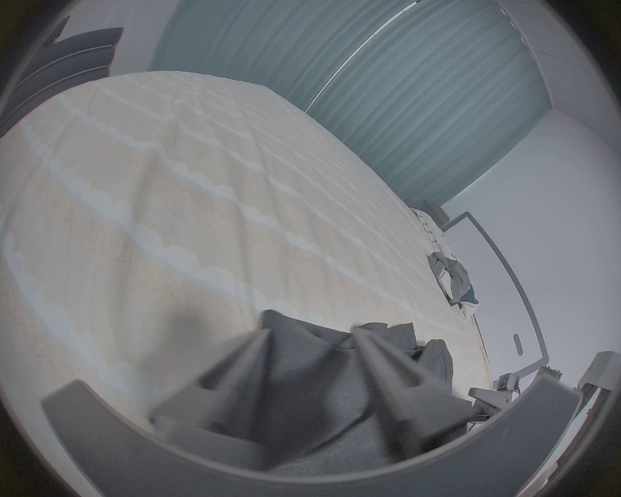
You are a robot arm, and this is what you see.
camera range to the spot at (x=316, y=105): 106.9 cm
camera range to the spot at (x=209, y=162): 15.3 cm
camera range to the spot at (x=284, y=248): 15.9 cm
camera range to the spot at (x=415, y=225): 90.6 cm
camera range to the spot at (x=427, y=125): 103.8 cm
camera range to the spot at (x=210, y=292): 9.6 cm
